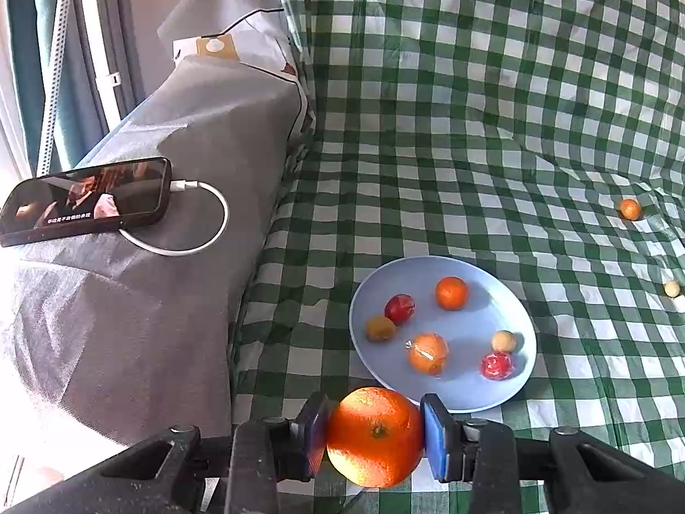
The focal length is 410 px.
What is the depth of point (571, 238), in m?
0.568
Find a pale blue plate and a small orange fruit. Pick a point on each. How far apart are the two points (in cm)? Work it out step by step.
Pale blue plate: pixel (491, 309), depth ≈ 45.8 cm
Small orange fruit: pixel (451, 291), depth ≈ 44.3 cm
Difference across the image ≈ 5.4 cm
Depth difference = 45.8 − 44.3 = 1.5 cm
Distance = √(difference across the image² + depth difference²) = √(5.4² + 1.5²) = 5.6 cm
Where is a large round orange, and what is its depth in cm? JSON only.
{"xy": [374, 432], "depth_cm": 12.7}
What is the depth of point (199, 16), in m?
0.539
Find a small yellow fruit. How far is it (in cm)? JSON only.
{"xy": [504, 342], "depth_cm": 41.6}
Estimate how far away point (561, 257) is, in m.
0.541
